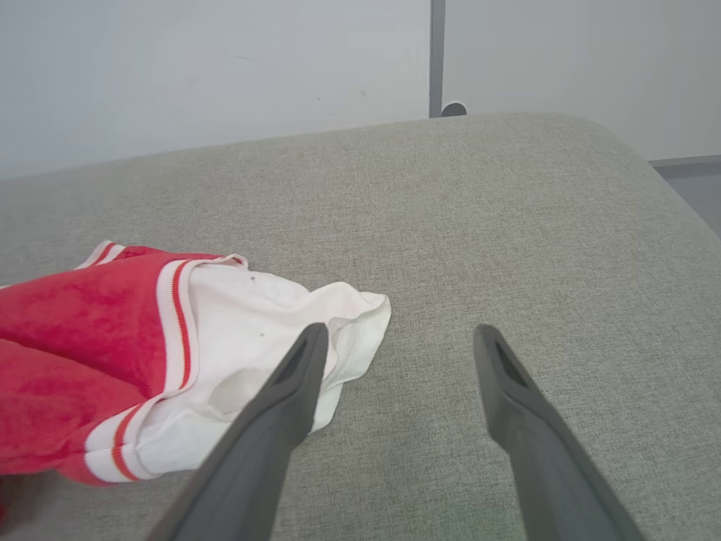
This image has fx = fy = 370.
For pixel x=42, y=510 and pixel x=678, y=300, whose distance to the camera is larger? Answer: pixel x=678, y=300
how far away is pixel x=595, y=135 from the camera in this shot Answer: 34.4 centimeters
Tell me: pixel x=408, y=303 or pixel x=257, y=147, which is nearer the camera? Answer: pixel x=408, y=303
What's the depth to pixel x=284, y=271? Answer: 25.1 centimeters
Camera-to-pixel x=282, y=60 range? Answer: 49.7 centimeters
